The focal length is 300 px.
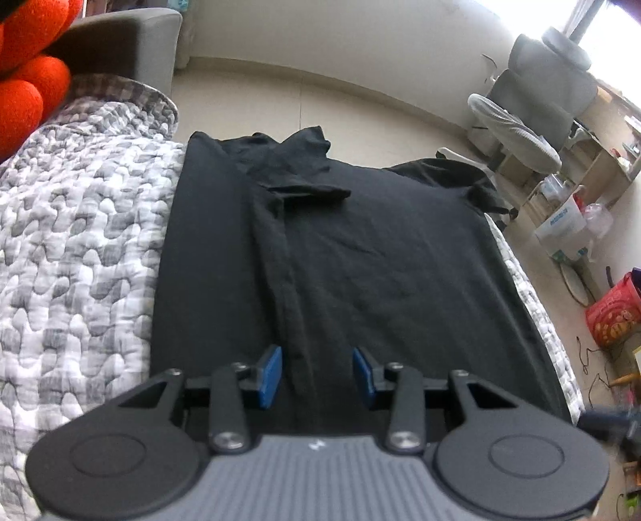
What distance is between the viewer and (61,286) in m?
0.142

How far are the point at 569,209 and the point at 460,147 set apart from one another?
2.948 feet

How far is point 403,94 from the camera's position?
1.703 meters

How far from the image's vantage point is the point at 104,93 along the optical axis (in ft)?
1.035

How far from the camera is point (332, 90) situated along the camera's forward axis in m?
1.663

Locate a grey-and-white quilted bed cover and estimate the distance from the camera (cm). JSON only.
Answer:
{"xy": [80, 249], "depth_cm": 16.0}

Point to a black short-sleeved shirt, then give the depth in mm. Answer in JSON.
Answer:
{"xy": [360, 256], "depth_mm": 224}

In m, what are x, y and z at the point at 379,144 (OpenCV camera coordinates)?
(0.311, -0.676, 1.342)

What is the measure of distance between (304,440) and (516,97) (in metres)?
1.674

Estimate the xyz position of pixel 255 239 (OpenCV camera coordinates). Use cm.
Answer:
(-4.3, -3.0, 20.4)

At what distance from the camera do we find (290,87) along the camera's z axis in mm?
1517

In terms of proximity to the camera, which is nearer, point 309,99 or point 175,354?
point 175,354

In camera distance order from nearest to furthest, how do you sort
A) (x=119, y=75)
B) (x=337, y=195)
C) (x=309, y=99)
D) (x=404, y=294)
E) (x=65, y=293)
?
(x=65, y=293) < (x=404, y=294) < (x=337, y=195) < (x=119, y=75) < (x=309, y=99)

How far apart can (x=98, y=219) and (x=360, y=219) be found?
8.43 inches

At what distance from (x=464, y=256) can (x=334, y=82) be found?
1876 millimetres

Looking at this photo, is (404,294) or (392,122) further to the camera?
(392,122)

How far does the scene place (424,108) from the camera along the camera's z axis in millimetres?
1781

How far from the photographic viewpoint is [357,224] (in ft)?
0.803

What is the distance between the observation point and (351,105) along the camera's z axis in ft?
5.188
